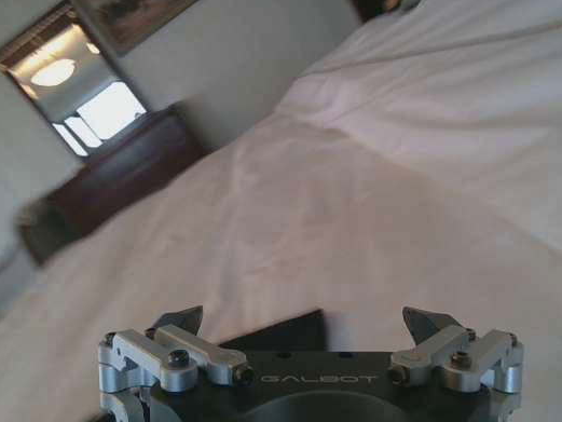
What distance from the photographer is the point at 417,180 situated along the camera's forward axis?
431mm

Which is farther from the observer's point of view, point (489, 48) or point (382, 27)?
point (382, 27)

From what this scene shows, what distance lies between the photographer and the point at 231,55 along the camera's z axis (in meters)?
3.34

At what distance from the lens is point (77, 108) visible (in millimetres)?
3286

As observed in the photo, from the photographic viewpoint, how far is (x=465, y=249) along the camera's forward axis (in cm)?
30.9

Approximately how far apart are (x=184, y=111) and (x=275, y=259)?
313.7 centimetres

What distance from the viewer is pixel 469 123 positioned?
35.8 centimetres

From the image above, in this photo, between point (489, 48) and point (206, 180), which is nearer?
point (489, 48)

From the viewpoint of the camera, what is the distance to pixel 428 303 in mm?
291

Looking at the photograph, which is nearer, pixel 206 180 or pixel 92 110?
pixel 206 180

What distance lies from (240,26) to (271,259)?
124.79 inches

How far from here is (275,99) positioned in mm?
3478

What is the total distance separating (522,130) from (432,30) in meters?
0.39

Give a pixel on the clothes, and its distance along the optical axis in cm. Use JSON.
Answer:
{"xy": [269, 338], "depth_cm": 35.1}

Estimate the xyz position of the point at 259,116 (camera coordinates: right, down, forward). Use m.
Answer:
(-0.178, -0.781, 3.501)

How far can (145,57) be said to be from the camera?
3.27m

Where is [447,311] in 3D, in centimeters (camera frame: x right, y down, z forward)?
(11.0, 6.6, 27.6)

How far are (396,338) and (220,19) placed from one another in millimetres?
3397
